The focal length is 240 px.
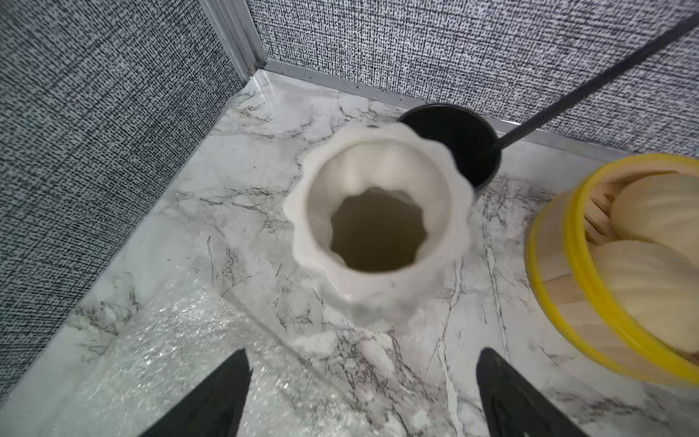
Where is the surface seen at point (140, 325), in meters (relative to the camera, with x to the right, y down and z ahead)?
(-0.202, 0.092, 0.230)

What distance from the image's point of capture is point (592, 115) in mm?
279

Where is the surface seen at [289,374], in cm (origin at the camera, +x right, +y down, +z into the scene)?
(-5.5, 12.3, 20.9)

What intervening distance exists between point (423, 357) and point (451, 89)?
0.998ft

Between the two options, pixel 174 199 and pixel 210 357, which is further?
pixel 174 199

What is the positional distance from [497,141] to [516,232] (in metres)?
0.112

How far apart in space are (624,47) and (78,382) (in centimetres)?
58.1

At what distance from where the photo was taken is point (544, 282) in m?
0.207

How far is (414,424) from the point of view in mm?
191

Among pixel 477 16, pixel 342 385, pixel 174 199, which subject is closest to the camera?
pixel 342 385

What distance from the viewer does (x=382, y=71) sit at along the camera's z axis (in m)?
0.341

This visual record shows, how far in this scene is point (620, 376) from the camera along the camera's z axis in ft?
0.635

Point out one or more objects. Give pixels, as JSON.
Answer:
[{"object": "thin black stick", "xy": [586, 86]}]

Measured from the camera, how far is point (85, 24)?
9.49 inches

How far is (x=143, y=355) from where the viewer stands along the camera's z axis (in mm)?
221

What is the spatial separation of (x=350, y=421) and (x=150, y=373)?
0.591 feet

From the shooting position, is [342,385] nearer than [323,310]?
Yes

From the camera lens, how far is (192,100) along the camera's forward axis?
35.7cm
